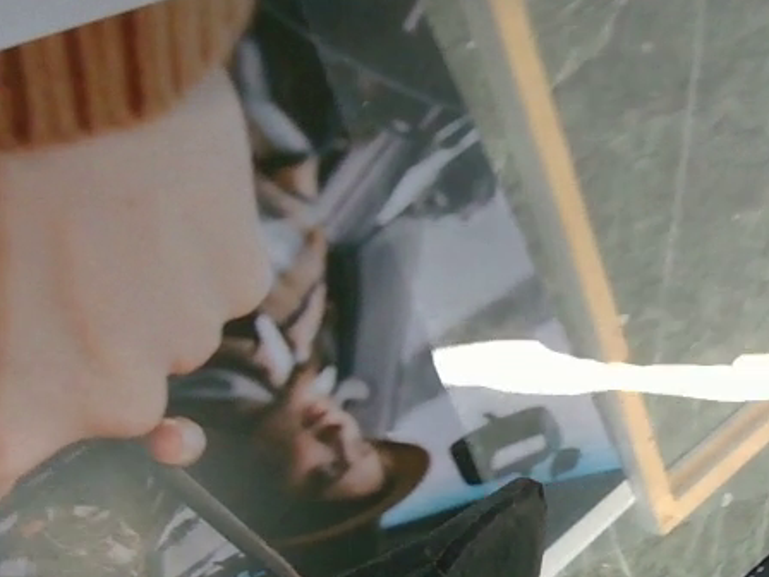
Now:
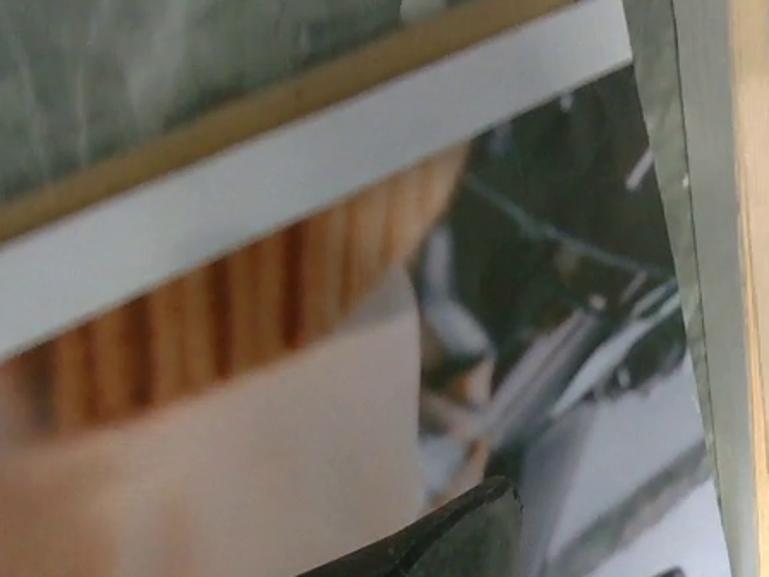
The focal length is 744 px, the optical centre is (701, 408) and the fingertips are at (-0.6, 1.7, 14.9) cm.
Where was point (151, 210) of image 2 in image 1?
out of view
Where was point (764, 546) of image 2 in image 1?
[636, 413]
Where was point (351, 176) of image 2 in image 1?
out of view
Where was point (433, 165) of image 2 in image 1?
out of view
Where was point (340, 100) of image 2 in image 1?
out of view
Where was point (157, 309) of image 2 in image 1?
[27, 61]
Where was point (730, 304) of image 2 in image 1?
[532, 161]
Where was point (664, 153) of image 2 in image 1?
[444, 16]
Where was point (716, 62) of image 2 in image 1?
out of view
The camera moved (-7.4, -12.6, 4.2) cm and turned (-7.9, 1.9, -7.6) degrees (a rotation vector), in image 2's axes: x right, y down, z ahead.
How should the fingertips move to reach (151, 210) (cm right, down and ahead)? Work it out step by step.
Same point in image 1: out of view, so can't triangulate
Estimated depth ≈ 12.9 cm
Right of the camera ≈ -9.7 cm
Down from the camera ≈ -3.5 cm
Offset = (right, down, depth) − fingertips = (-9.7, -3.5, 12.9) − (-0.6, 1.7, 14.9) = (-9.1, -5.2, -2.0) cm
Between the fingers? no
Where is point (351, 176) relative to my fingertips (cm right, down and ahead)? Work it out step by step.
Same point in image 1: out of view, so can't triangulate
Estimated depth ≈ 14.9 cm
Right of the camera = (x − centre x) × depth / focal length = (351 − 701) × 14.9 / 744 = -7.0 cm
Down from the camera = (y − centre y) × depth / focal length = (176 − 408) × 14.9 / 744 = -4.6 cm
Offset = (right, down, depth) − fingertips = (-7.0, -4.6, 14.9) − (-0.6, 1.7, 14.9) = (-6.4, -6.3, 0.0) cm
Between the fingers? no
